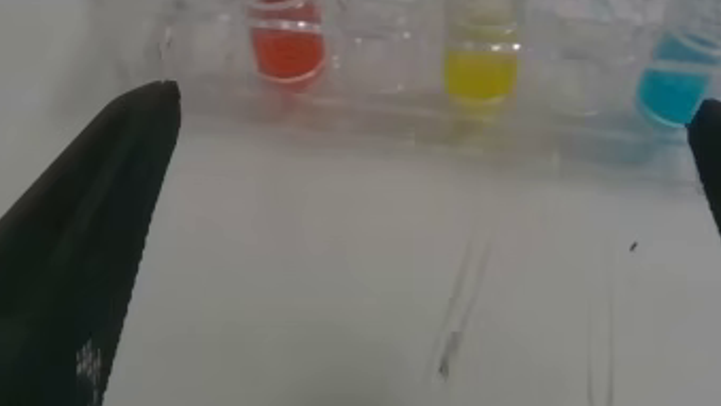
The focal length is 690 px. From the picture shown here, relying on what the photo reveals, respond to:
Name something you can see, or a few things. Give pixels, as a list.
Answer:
- clear tube rack [443, 30]

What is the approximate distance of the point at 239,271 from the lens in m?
0.258

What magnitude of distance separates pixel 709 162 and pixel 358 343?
0.500ft

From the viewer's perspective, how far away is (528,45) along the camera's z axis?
249mm

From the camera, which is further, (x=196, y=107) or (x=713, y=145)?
(x=196, y=107)

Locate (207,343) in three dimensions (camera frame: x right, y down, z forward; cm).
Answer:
(-5.3, 4.8, 24.5)

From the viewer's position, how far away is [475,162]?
0.906 ft

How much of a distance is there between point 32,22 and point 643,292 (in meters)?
0.298

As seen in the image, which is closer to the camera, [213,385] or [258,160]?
[213,385]

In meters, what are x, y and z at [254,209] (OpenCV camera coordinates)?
(-0.041, 0.002, 0.271)

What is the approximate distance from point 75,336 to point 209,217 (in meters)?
0.189

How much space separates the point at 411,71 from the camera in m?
0.281

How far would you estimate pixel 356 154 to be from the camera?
0.922 feet

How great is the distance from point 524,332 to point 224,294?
10.6cm

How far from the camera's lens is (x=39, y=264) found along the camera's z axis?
0.267 ft

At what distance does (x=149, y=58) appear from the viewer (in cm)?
30.4

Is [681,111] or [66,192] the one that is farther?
[681,111]

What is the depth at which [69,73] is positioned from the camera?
0.312m
